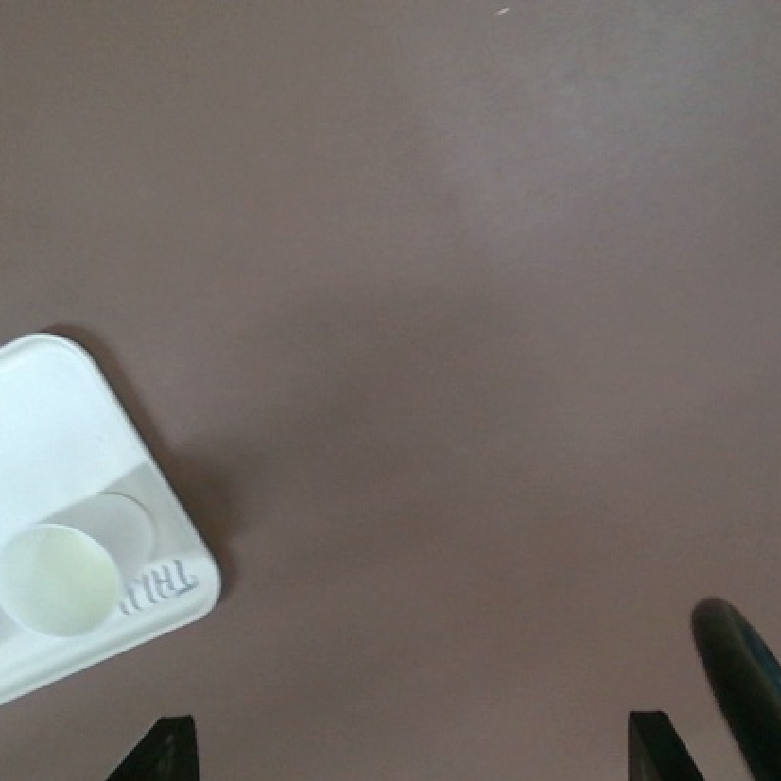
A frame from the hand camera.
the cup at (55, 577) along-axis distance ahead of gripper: 27.5 cm
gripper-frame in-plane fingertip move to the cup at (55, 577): left by 23.1 cm; down by 4.5 cm
